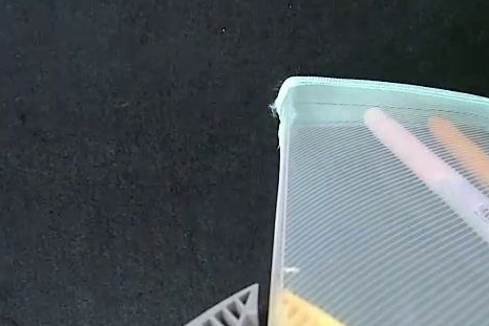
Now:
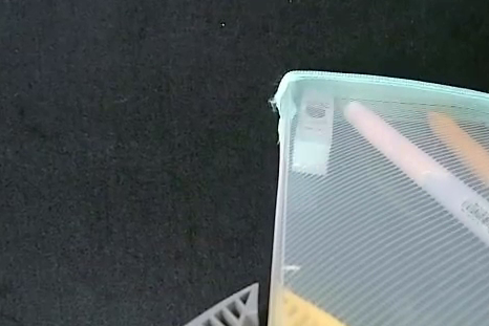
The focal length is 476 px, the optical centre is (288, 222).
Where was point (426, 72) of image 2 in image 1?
[425, 77]
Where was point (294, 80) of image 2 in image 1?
[294, 85]
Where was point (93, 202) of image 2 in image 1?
[94, 206]
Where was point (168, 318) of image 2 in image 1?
[168, 321]
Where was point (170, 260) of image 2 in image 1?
[170, 264]
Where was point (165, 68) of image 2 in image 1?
[165, 73]
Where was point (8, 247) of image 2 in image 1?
[9, 251]
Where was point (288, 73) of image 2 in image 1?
[288, 79]
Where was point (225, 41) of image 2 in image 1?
[225, 46]
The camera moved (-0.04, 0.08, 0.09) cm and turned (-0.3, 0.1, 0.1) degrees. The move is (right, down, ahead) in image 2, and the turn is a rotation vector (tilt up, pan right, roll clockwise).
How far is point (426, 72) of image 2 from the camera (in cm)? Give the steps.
Match in image 1: (425, 77)
Lens distortion: small
Corrected for the turn = (425, 77) rotated by (0.3, -0.1, -0.1) degrees = (424, 74)
Disparity in x = 424 - 426 = -2 px, too small to triangulate
Estimated depth ~ 23.5 cm
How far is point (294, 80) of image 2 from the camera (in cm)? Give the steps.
Match in image 1: (294, 85)
Lens distortion: small
Corrected for the turn = (294, 85) rotated by (0.3, -0.1, -0.1) degrees = (293, 82)
Disparity in y = 82 - 80 = 2 px, too small to triangulate
Estimated depth ~ 23.4 cm
